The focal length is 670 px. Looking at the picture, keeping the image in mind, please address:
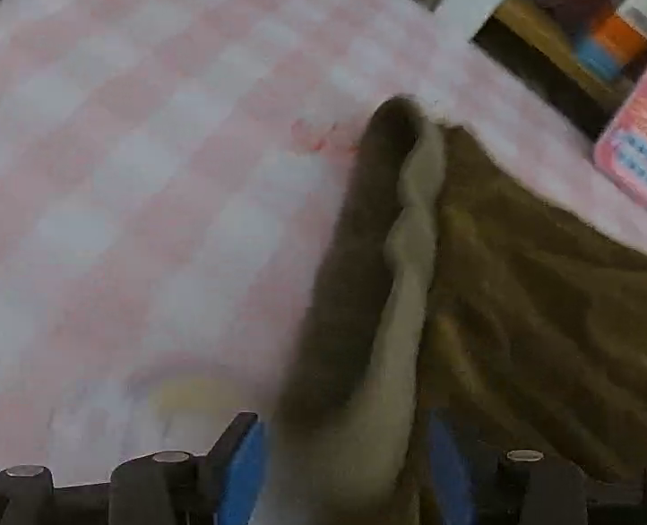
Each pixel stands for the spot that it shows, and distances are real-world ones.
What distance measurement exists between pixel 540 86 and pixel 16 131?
1.507 ft

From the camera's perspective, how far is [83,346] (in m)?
0.205

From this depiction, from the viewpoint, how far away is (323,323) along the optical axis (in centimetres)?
26.1

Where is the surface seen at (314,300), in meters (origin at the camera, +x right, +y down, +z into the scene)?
(-0.003, 0.015, 0.267)

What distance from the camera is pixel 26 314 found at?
20.0cm

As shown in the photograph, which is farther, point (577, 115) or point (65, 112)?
point (577, 115)

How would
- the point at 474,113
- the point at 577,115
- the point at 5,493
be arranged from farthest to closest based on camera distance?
the point at 577,115, the point at 474,113, the point at 5,493

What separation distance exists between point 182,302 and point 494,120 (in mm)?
299

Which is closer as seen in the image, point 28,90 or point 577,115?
point 28,90

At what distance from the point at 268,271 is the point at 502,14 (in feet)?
1.271

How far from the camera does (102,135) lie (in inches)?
10.35

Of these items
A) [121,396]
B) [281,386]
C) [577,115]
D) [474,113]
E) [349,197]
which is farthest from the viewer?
[577,115]

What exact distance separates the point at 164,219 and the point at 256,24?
0.173 metres

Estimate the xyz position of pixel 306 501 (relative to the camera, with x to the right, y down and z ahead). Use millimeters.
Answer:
(-6, 78, 210)

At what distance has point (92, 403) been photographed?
0.195 meters

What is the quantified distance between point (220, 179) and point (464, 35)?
336 mm

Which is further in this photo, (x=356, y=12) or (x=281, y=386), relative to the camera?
(x=356, y=12)

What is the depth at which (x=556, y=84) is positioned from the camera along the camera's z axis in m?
0.577

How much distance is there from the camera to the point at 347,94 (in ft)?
1.231

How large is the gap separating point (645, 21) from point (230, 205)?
409 mm

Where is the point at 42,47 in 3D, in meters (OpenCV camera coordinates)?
(-0.129, -0.098, 0.276)

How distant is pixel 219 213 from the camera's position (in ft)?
0.887

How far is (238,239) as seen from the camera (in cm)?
26.7
